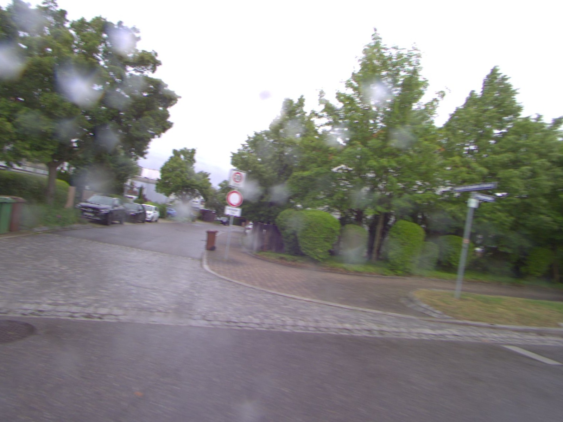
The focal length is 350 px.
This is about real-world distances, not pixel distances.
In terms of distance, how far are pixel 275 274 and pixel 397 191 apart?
21.9ft

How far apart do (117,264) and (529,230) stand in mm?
16289

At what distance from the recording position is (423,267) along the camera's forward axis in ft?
51.1

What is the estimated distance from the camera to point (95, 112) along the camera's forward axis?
1274 centimetres

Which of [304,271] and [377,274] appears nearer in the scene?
[304,271]

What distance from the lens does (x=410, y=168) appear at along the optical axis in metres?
16.7

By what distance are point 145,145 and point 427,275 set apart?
488 inches

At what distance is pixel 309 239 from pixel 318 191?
3736mm

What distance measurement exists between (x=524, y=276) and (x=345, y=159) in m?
10.9

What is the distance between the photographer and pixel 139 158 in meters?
15.3

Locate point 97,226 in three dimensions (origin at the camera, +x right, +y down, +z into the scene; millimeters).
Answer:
(-9907, 798, 18176)

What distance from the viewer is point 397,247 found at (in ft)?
45.6

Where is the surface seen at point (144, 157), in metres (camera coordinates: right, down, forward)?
(-6.44, -2.43, 16.05)

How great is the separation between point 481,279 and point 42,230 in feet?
56.6

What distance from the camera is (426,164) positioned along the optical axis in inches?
618

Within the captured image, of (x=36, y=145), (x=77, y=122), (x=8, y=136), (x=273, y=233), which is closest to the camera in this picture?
(x=8, y=136)

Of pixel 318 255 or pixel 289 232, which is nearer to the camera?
pixel 318 255

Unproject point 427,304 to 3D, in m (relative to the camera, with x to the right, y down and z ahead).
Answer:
(3.20, 1.98, 7.76)

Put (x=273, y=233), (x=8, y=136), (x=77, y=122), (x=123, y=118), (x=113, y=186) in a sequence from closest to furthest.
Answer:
(x=8, y=136) < (x=77, y=122) < (x=123, y=118) < (x=273, y=233) < (x=113, y=186)

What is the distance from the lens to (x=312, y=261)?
14.6 meters

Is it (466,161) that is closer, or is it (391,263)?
(391,263)

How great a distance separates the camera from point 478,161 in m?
15.5

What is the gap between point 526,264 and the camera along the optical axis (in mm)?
20017
